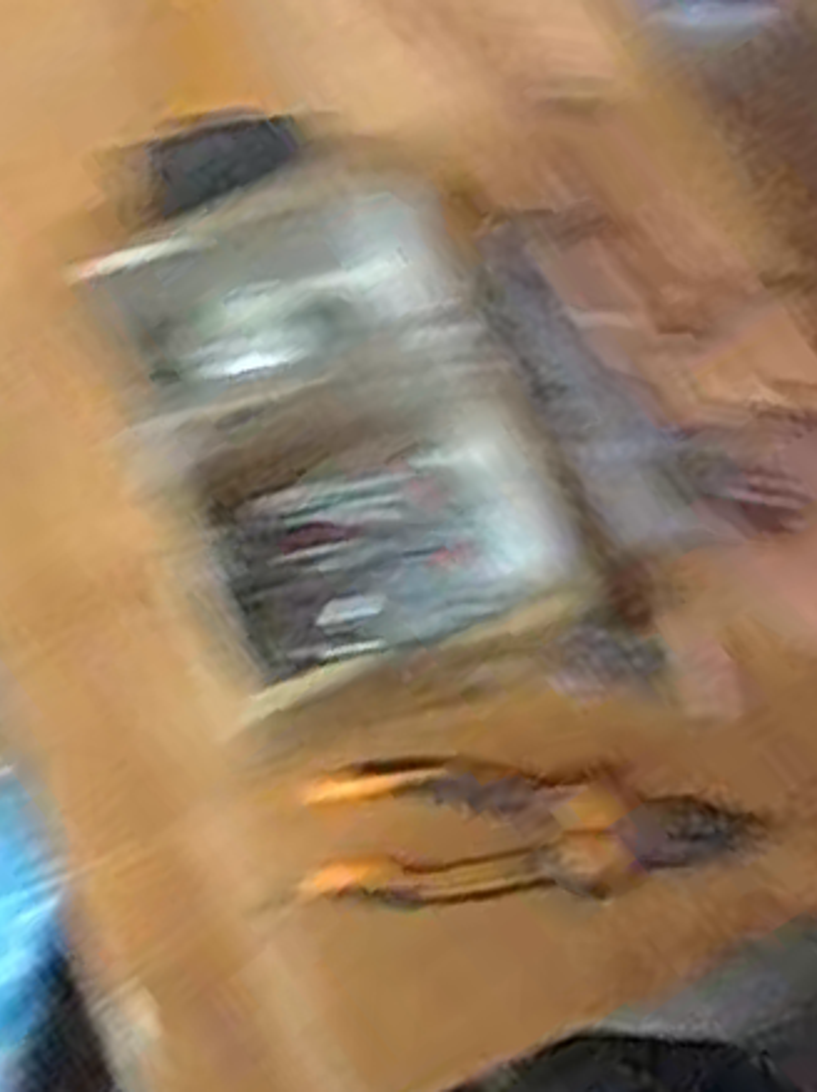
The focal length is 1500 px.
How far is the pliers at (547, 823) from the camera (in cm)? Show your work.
Edges: (312, 806), (723, 806)
Real size parallel to the image plane ≈ 17.4 cm
Size in the image = 723 - 312 = 411 px
Distance from the camera = focal length * real size / size in the image = 1500 * 17.4 / 411 = 63.5 cm
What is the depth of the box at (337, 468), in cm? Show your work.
Edges: (265, 177), (466, 641)
Real size parallel to the image plane ≈ 22.3 cm
Size in the image = sqrt((466 - 265)^2 + (641 - 177)^2) = 506 px
Distance from the camera = focal length * real size / size in the image = 1500 * 22.3 / 506 = 66.1 cm
